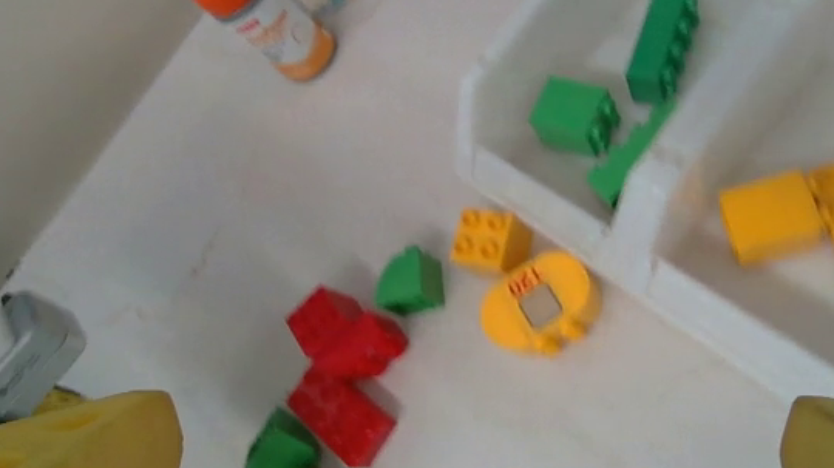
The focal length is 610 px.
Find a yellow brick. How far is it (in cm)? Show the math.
Position in the image: (491, 238)
Edge pixels: (456, 234), (529, 249)
Size in pixels = sqrt((529 - 456)^2 + (249 - 234)^2) = 75 px
Actual size: about 4.2 cm
Distance = focal length * actual size / size in pixels = 610 * 4.2 / 75 = 34.2 cm
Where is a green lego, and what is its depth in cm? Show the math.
Position in the image: (573, 115)
Edge pixels: (535, 106), (615, 127)
Size in pixels = sqrt((615 - 535)^2 + (127 - 106)^2) = 83 px
Actual size: about 4.8 cm
Distance = focal length * actual size / size in pixels = 610 * 4.8 / 83 = 35.3 cm
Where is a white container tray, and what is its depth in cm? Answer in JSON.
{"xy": [831, 56], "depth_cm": 31.7}
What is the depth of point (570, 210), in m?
0.31
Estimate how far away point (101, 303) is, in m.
0.49
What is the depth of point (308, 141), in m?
0.47
